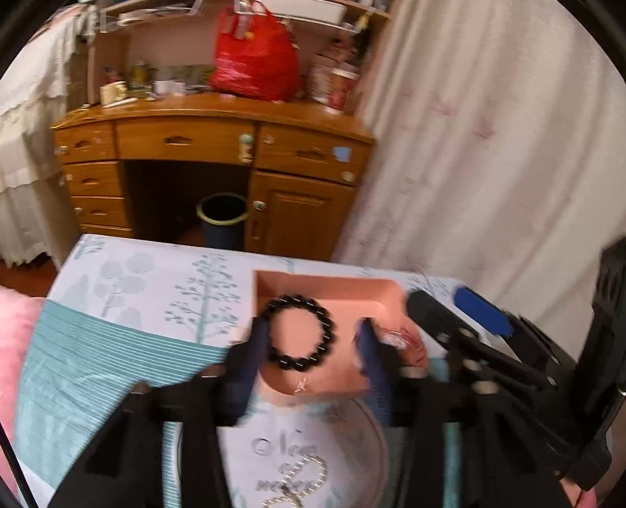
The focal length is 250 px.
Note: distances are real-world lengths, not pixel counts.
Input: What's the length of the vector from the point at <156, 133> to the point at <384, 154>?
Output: 26.9 inches.
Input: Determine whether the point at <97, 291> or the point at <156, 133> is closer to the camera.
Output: The point at <97, 291>.
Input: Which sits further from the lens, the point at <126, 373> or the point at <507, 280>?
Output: The point at <507, 280>.
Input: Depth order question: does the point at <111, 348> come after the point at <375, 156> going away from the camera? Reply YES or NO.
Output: NO.
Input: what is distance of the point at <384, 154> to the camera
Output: 25.4 inches.
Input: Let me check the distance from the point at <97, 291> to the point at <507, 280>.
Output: 23.3 inches.
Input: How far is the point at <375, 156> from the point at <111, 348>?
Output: 30.2 inches.
